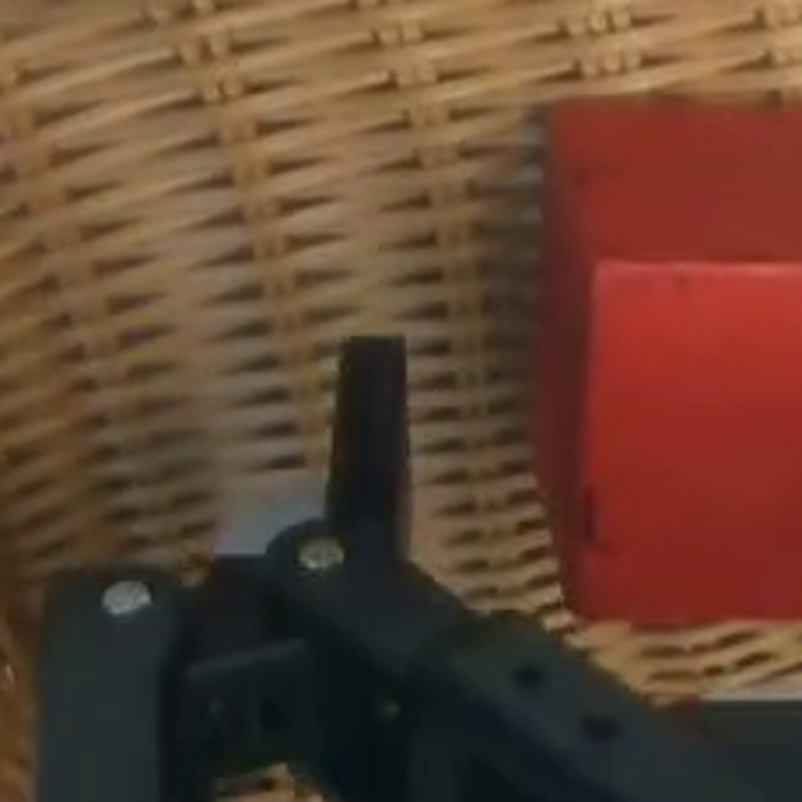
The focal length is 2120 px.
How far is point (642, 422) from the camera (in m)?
0.25
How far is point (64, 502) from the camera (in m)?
0.31
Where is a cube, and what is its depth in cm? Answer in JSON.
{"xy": [758, 351], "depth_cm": 25.1}
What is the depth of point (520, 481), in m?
0.32
